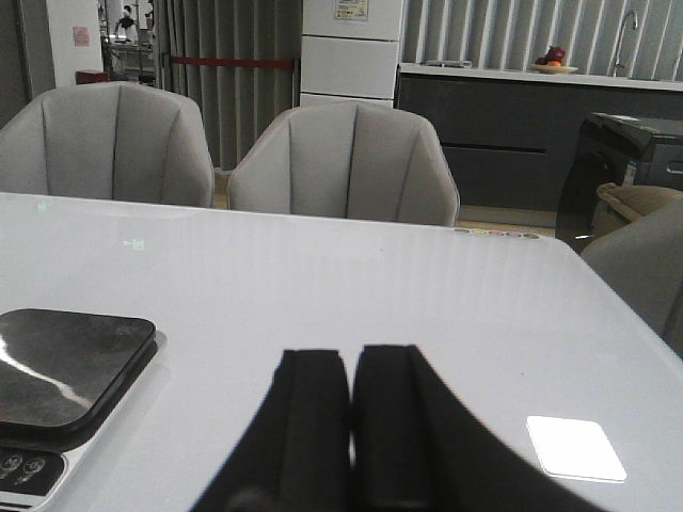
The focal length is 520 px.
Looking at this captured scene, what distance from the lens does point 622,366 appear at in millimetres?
524

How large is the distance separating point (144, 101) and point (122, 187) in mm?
197

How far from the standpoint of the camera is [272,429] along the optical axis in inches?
3.57

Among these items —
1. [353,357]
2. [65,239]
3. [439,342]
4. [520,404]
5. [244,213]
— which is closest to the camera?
[520,404]

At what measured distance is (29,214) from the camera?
81.8 cm

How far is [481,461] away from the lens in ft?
0.260

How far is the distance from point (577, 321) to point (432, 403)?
1.882 ft

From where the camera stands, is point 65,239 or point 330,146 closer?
point 65,239

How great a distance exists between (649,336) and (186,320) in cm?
50.3

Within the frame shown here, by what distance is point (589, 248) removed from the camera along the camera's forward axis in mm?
809

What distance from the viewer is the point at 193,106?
3.908 feet

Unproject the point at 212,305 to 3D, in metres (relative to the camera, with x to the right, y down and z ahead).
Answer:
(-0.139, 0.069, 0.582)

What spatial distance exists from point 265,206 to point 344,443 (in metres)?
1.068

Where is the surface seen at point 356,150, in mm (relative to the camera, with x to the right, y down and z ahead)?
(41, -208, 1176)

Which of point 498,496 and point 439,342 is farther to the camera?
point 439,342

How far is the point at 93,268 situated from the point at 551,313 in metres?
0.557

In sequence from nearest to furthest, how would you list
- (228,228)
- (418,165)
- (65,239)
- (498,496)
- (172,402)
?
(498,496) → (172,402) → (65,239) → (228,228) → (418,165)

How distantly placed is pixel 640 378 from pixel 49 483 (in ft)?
1.632

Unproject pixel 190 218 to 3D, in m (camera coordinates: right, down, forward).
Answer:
(-0.239, -0.041, 0.851)

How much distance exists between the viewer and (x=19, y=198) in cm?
88.8

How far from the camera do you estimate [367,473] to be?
0.278 ft

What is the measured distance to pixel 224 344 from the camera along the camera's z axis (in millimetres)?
509

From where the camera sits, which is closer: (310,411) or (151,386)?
(310,411)
